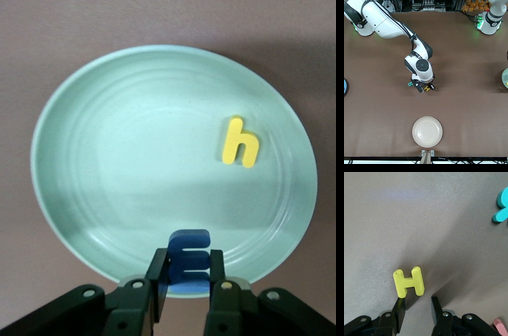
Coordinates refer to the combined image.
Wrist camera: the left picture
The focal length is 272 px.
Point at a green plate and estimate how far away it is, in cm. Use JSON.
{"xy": [119, 175], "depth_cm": 21.3}
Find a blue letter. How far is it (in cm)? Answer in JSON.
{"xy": [188, 260], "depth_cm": 14.8}
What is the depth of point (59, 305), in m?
0.101
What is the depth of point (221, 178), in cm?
20.7
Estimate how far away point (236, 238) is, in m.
0.228
